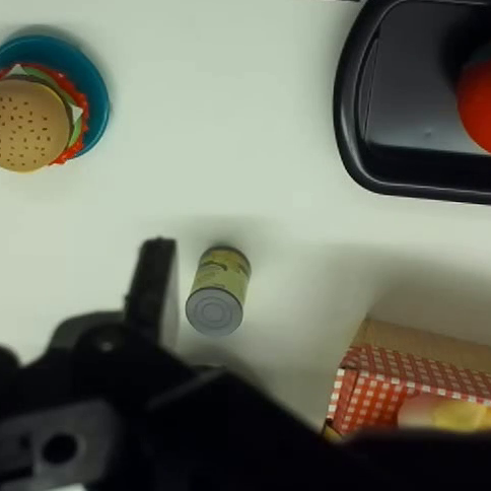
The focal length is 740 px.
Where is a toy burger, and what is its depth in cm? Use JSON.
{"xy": [41, 112], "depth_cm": 50.6}
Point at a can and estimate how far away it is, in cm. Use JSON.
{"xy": [216, 299], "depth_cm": 54.6}
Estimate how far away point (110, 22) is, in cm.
53.6
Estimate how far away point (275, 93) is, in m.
0.542
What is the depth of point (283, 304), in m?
0.616
